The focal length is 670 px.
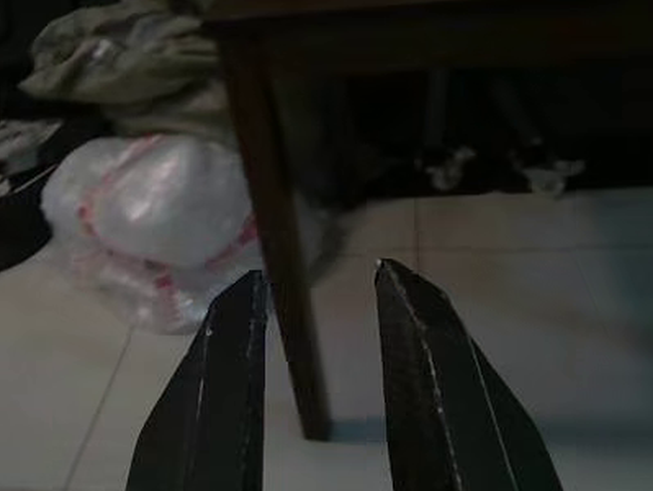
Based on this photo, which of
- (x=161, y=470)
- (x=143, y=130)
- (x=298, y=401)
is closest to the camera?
(x=161, y=470)

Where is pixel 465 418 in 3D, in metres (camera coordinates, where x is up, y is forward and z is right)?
(-0.019, 0.077, 0.015)

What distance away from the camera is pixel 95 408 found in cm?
106.9

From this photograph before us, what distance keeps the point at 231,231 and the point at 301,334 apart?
332 mm

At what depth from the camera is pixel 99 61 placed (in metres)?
1.223

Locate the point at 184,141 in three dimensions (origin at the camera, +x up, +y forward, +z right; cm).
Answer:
(18.5, 116.4, -25.4)

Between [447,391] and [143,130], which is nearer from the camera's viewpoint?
[447,391]

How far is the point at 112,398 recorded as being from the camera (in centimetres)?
108.4

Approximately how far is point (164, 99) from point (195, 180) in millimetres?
229

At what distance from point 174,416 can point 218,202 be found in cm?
104.7

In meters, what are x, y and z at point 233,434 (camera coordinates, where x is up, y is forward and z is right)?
(-0.020, 0.073, -0.010)

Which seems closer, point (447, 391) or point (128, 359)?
point (447, 391)

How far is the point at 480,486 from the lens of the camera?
0.070 metres

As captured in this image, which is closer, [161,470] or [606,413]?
[161,470]

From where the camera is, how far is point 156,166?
3.670 feet

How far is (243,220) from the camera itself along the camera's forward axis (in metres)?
1.140

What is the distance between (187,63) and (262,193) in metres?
0.554

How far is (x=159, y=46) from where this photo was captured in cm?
117.7

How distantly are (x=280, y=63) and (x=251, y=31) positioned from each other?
0.039 meters

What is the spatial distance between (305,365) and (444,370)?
2.680 feet

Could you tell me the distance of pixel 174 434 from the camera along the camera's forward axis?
0.074 m

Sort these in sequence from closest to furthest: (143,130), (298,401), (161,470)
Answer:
(161,470), (298,401), (143,130)

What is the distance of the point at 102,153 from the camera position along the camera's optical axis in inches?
49.29
